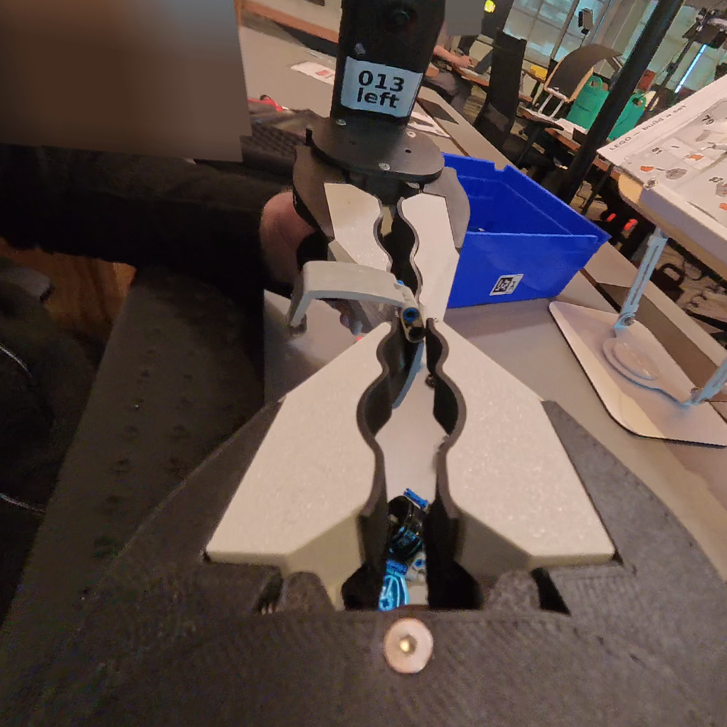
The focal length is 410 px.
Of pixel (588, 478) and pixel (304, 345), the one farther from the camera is pixel (304, 345).
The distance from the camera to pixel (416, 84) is 0.21 m.
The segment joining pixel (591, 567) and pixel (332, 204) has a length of 0.18 m.
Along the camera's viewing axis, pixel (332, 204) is 0.19 m out.
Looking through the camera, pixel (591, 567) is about 0.06 m away.
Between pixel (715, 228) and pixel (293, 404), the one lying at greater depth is pixel (715, 228).
